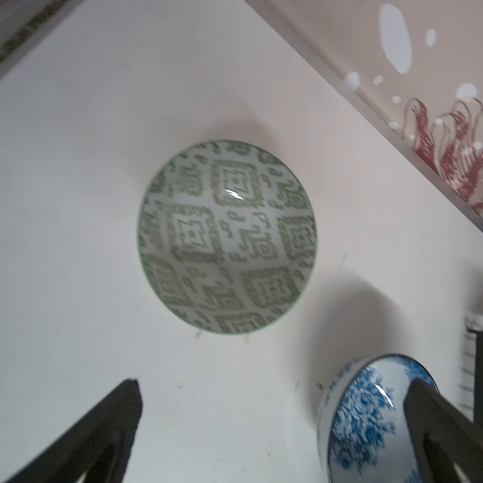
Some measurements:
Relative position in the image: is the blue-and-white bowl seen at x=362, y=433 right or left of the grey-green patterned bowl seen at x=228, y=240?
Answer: right
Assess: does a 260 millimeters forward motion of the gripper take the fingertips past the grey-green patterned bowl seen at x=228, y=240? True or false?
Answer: True.
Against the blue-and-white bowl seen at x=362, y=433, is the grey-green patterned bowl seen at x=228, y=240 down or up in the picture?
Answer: up
